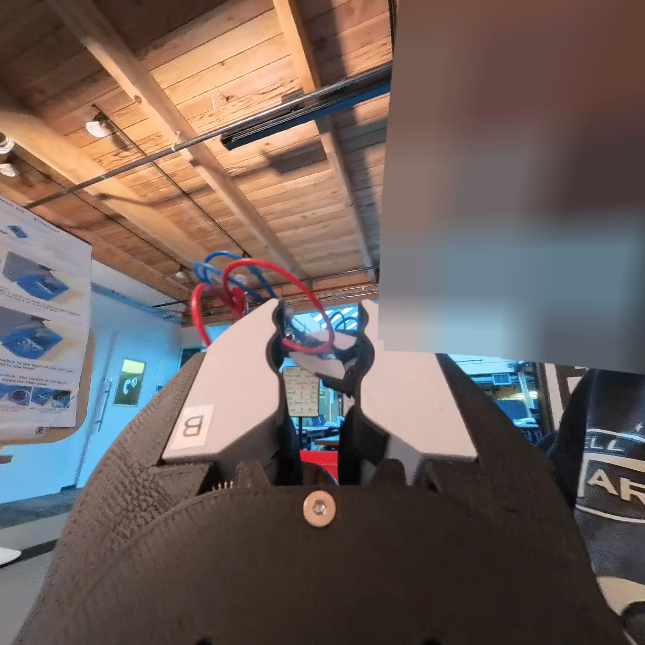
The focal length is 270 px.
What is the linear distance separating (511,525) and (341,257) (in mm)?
4629

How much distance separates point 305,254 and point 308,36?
267.5 cm

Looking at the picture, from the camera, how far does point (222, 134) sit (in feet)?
7.192

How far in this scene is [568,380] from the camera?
0.630 metres

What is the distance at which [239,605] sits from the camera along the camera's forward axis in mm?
39

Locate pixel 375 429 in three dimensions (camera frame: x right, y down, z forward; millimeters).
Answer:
(13, 27, 69)

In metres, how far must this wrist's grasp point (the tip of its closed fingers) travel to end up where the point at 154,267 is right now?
5.575

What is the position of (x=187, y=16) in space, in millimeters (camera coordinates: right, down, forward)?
(-911, -2066, 1828)

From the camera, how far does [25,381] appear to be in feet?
1.431

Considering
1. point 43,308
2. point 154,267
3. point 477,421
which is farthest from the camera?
point 154,267

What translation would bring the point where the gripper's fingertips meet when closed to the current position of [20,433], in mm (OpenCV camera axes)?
(-453, 176, 263)

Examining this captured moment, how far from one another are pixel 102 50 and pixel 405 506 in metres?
2.903

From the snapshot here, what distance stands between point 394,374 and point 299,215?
3827 millimetres

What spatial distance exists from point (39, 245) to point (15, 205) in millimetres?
85

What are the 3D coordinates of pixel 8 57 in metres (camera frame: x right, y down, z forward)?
(-2.348, -1.983, 2.026)

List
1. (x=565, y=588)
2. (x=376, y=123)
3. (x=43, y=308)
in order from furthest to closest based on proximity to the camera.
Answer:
(x=376, y=123) → (x=43, y=308) → (x=565, y=588)

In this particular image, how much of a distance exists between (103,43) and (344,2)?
160.6 centimetres

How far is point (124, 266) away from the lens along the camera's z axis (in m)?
4.345

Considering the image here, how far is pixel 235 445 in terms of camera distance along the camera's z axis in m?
0.064

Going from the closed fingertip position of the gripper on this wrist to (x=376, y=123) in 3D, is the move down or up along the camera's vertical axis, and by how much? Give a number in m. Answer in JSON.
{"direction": "up", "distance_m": 1.819}

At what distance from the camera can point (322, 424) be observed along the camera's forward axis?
181.37 inches

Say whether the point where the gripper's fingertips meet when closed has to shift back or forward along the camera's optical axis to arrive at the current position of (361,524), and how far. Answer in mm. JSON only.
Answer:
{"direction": "back", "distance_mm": 96}

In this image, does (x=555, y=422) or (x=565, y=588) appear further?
(x=555, y=422)

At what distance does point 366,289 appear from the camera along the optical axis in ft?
15.976

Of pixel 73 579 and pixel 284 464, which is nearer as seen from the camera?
pixel 73 579

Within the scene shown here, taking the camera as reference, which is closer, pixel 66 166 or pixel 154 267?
pixel 66 166

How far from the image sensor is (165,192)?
10.591 ft
